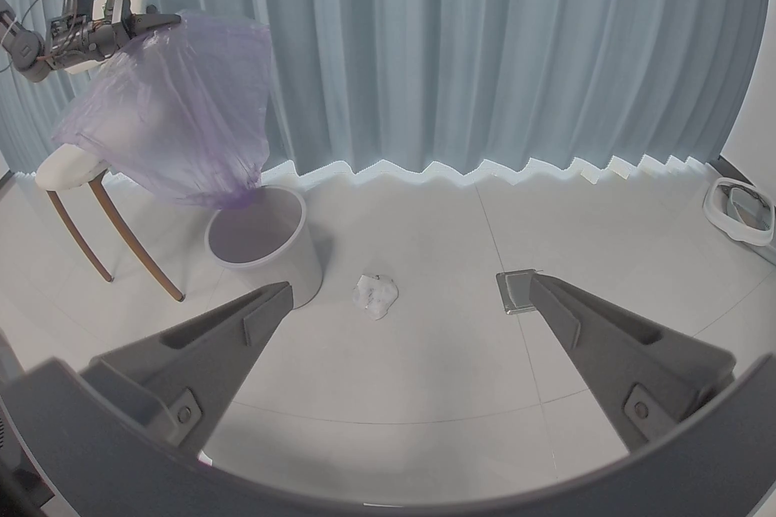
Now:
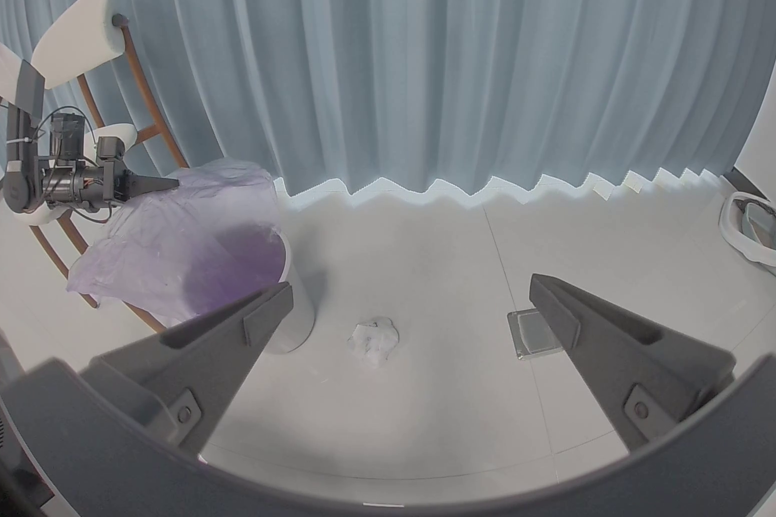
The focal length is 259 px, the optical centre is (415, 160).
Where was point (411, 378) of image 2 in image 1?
[408, 329]
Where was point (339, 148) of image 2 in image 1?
[345, 132]
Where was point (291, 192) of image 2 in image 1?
[300, 172]
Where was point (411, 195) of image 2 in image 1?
[409, 175]
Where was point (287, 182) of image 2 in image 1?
[297, 163]
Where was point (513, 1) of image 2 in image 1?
[498, 1]
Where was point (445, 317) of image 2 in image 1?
[439, 277]
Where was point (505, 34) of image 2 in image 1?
[492, 29]
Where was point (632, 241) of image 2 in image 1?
[615, 218]
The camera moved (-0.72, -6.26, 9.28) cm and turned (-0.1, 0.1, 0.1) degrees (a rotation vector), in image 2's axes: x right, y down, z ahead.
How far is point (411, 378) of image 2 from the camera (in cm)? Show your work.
Match in image 1: (408, 329)
Lens distortion: too large to triangulate
Depth by eye: about 43.4 cm
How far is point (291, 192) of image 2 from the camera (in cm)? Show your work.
Match in image 1: (300, 172)
Lens distortion: too large to triangulate
Depth by eye: about 82.7 cm
